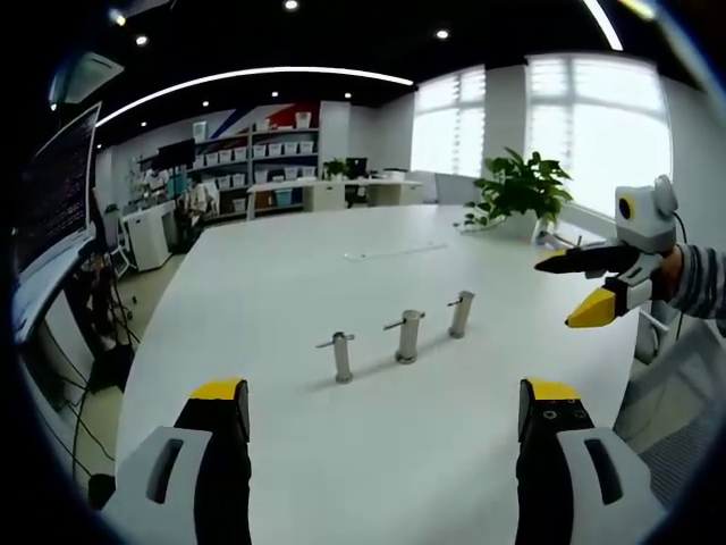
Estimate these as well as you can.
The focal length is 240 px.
Does the spot at [500, 116] lie farther from the camera than the spot at [323, 127]? (yes/no) Answer: No.
Checking: how far is the spot at [323, 127] from the spot at [530, 281], in meters? Tell me briefly. Answer: 5.55 meters
Camera distance of the spot at [213, 210], in meters? Tell me briefly. Answer: Around 3.32 meters.
The spot at [391, 201] and the spot at [331, 102]: how much farther off is the second one, in meters? Tell me briefly. Answer: Around 0.97 meters, I think.
The spot at [530, 281]: more than 0.3 meters from the lens or not? (yes/no) Answer: Yes.
